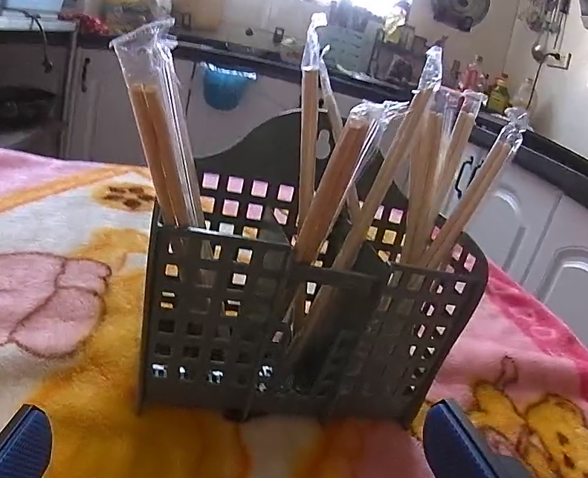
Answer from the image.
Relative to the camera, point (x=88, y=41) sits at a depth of 134.9cm.
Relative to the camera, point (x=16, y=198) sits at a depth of 42.3cm.
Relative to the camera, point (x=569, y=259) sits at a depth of 76.9cm.
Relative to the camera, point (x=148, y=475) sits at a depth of 18.6cm.
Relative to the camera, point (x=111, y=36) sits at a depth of 137.3cm.
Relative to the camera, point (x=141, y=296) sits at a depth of 32.0cm.
